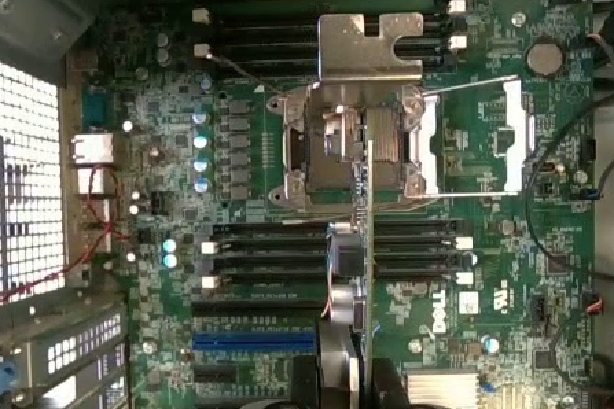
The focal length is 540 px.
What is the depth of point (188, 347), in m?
0.337
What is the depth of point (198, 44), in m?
0.326
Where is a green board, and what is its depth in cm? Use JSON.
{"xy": [157, 91], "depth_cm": 33.2}
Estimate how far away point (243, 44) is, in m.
0.324
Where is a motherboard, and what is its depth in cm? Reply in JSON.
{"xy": [217, 264], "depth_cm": 31.7}
